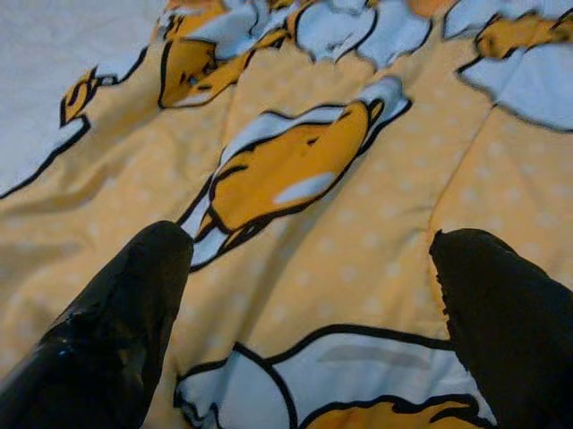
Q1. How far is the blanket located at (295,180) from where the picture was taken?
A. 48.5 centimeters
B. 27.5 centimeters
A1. B

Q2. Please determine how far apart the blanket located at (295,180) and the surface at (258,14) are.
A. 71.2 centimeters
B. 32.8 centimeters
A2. B

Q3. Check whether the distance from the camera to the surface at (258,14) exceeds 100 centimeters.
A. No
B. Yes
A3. A

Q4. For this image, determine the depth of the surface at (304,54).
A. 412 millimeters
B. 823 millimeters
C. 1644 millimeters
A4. A

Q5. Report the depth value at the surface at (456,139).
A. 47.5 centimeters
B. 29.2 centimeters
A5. B

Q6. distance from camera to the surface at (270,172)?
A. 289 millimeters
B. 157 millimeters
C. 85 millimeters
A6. A

